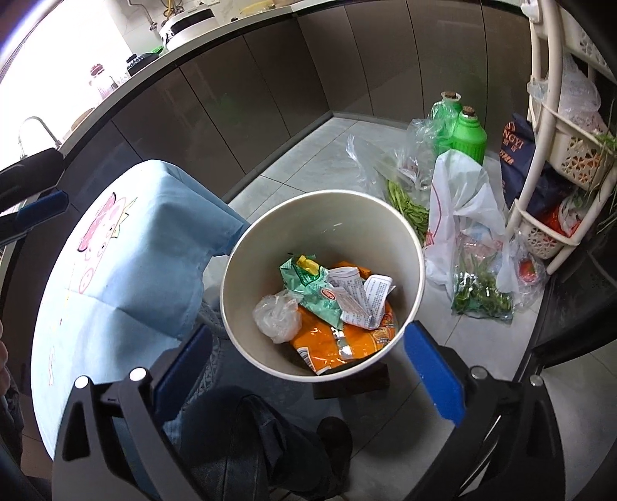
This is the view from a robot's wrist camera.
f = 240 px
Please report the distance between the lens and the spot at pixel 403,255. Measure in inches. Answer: ~9.1 inches
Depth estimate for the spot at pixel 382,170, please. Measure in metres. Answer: ~0.774 metres
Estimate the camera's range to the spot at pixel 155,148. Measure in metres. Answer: ~0.735 metres
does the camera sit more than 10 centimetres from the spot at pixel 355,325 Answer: yes
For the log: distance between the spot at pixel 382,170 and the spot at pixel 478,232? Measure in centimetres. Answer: ~39.3 centimetres
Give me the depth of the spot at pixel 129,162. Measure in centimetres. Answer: ~67.4 centimetres
